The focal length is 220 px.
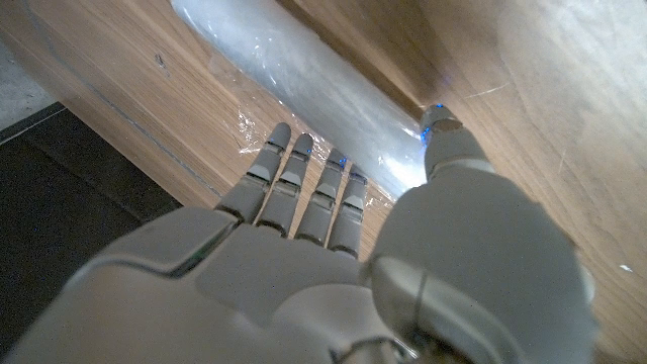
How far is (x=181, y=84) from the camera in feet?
0.881

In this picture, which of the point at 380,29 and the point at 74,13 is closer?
the point at 380,29

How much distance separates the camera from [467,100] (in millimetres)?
133

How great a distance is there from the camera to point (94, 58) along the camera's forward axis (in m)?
0.336

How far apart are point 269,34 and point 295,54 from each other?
0.72 inches

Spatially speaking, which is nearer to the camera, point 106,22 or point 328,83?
point 328,83

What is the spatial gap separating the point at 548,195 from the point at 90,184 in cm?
87.7

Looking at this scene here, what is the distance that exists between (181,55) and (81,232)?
58.3 centimetres

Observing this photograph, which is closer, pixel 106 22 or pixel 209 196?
pixel 106 22

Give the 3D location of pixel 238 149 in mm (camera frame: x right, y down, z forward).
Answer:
(-119, -50, 298)

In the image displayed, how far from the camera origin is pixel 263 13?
0.129 metres

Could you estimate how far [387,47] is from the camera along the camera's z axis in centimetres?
13.5

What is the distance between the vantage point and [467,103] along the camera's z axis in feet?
0.440

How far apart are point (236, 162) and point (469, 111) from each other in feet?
0.944

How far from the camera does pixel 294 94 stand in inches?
5.47

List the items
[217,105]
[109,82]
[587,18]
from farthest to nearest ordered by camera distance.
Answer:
1. [109,82]
2. [217,105]
3. [587,18]

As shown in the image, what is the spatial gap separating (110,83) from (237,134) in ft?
0.883

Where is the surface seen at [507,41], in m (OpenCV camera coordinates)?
(0.088, -0.066, 0.109)

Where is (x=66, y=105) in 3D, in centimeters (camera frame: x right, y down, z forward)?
(-67.1, -20.0, 57.8)

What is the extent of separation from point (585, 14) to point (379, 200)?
161mm

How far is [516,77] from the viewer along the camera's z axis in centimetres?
11.6

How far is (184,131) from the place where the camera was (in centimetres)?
34.3

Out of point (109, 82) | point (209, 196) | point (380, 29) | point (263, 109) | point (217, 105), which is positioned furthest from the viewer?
point (209, 196)
